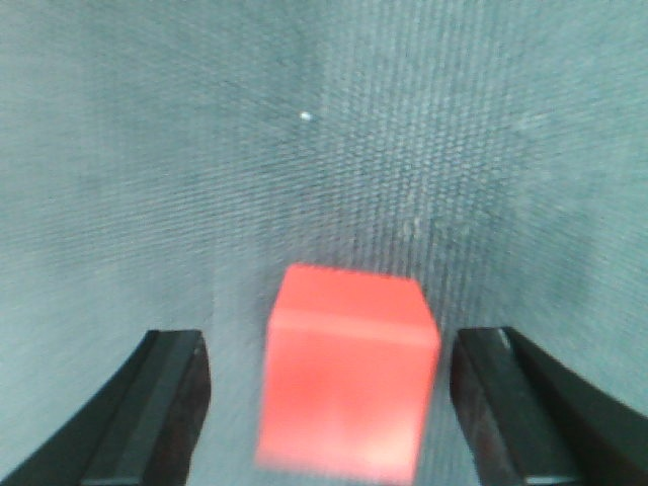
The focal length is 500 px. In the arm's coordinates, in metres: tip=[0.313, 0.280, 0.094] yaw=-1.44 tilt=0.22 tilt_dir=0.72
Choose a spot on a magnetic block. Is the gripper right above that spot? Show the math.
Magnetic block: pixel (348, 385)
Going straight down, the gripper lands at: (324, 351)
Gap right in the image ~ 0.007 m
Gap up in the image ~ 0.001 m
Image right, in the arm's axes = (cos(yaw), sin(yaw)) = (cos(-1.44), sin(-1.44)) = (0.130, -0.991)
Image up, in the arm's axes = (-sin(yaw), cos(yaw)) = (0.991, 0.130)
Move = gap right * image right + gap up * image up = 0.007 * (0.130, -0.991) + 0.001 * (0.991, 0.130) = (0.002, -0.007) m
New position = tip + move = (0.313, 0.280) + (0.002, -0.007) = (0.315, 0.273) m
Distance to move = sqrt(0.002**2 + (-0.007)**2) = 0.007 m
Lined up (within 0.02 m)? 0.007 < 0.02, so yes
